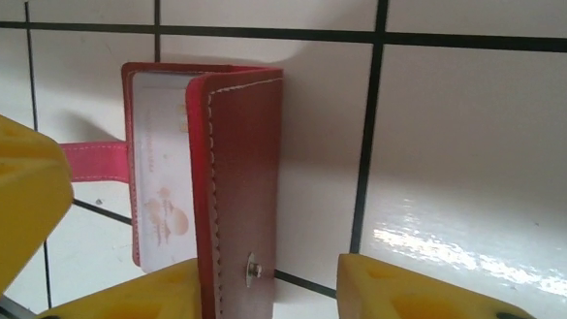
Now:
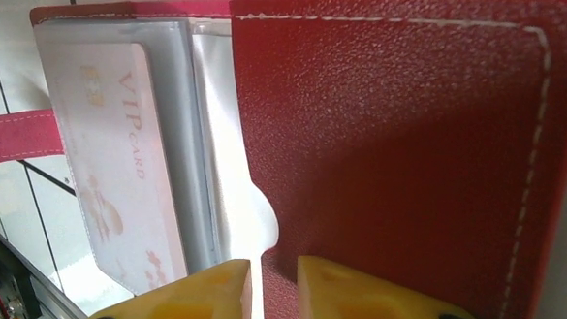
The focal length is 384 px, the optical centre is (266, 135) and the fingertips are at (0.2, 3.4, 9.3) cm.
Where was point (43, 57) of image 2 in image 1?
[130, 97]
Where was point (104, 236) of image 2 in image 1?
[162, 238]
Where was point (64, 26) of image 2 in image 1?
[166, 77]
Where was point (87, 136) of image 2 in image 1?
[169, 156]
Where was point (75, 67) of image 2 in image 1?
[170, 105]
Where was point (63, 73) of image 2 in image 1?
[156, 109]
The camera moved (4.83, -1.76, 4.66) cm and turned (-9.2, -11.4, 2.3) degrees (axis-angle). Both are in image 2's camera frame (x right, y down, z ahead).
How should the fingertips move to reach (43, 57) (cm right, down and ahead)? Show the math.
Match in image 1: (130, 97)
Lens distortion: small
Corrected for the turn = (130, 97) rotated by (9.2, 11.4, -2.3) degrees = (206, 40)
Disparity in x = 206 - 43 = 163 px
Pixels from centre = 206 - 266 = -60 px
Depth = (focal length * move right - pixels from centre * move ahead) / disparity = (384 * 4.83 - (-60) * 4.66) / 163 = (1854.72 - (-279.6)) / 163 = 2134.32 / 163 = 13.1 cm
Right of the camera = (x - centre x) * depth / focal length = (43 - 266) * 13.1 / 384 = -7.6 cm
Down from the camera = (y - centre y) * depth / focal length = (57 - 135) * 13.1 / 384 = -2.7 cm
From the fingertips = (right, down, depth) - fingertips = (-7.6, -2.7, 13.1) - (0.2, 3.4, 9.3) = (-7.8, -6.1, 3.8) cm
Between the fingers? no
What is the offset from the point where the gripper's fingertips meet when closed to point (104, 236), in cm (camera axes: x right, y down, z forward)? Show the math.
Match in image 1: (162, 238)
Lens distortion: small
Corrected for the turn = (162, 238) rotated by (9.2, 11.4, -2.3) degrees = (245, 174)
Disparity in x = 245 - 104 = 141 px
Pixels from centre = 245 - 266 = -21 px
Depth = (focal length * move right - pixels from centre * move ahead) / disparity = (384 * 4.83 - (-21) * 4.66) / 141 = (1854.72 - (-97.86)) / 141 = 1952.58 / 141 = 13.8 cm
Right of the camera = (x - centre x) * depth / focal length = (104 - 266) * 13.8 / 384 = -5.8 cm
Down from the camera = (y - centre y) * depth / focal length = (236 - 135) * 13.8 / 384 = 3.6 cm
From the fingertips = (right, down, depth) - fingertips = (-5.8, 3.6, 13.8) - (0.2, 3.4, 9.3) = (-6.0, 0.2, 4.5) cm
Between the fingers? no
